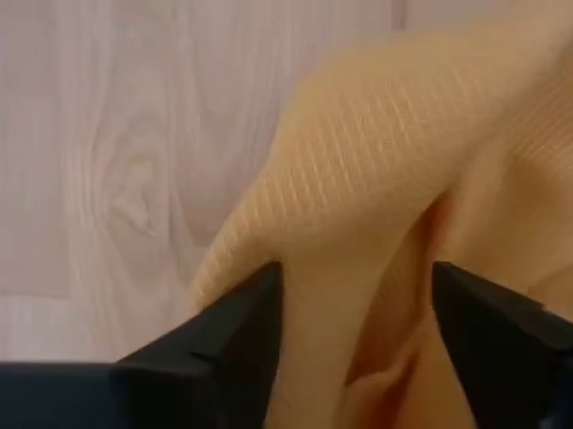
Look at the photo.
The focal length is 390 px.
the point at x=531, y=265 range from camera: 13.9 centimeters
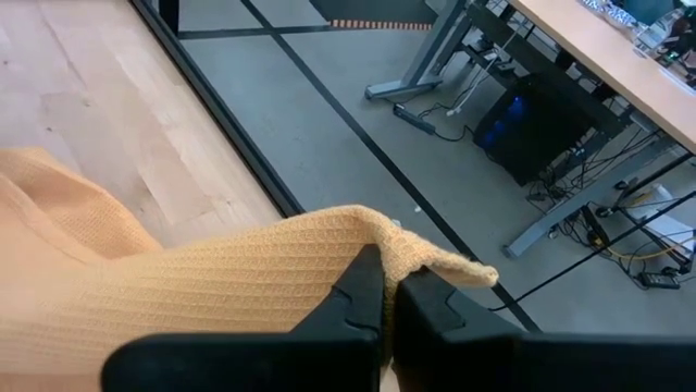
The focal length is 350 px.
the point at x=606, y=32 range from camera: 180.3 centimeters
